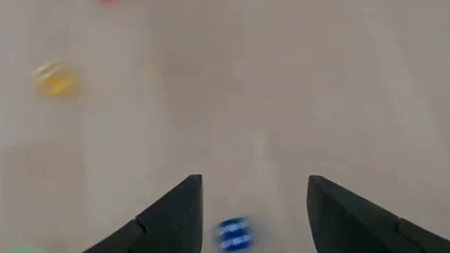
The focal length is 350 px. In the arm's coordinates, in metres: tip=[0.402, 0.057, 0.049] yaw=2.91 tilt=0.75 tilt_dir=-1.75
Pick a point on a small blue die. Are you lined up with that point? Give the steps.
Small blue die: at (232, 236)
Going straight down, the gripper lands at: (255, 219)
Gap right in the picture ~ -0.011 m
Gap up in the picture ~ -0.009 m
Picture right, in the arm's axes = (cos(yaw), sin(yaw)) = (cos(2.91), sin(2.91)) = (-0.973, 0.230)
Picture up, in the arm's axes = (-sin(yaw), cos(yaw)) = (-0.230, -0.973)
Move = gap right * picture right + gap up * picture up = -0.011 * (-0.973, 0.230) + (-0.009) * (-0.230, -0.973) = (0.013, 0.006) m
Target = tip + move = (0.402, 0.057) + (0.013, 0.006) = (0.415, 0.063) m
Length of the move = sqrt(0.013**2 + 0.006**2) = 0.014 m
Lined up (within 0.02 m)? 0.014 < 0.02, so yes
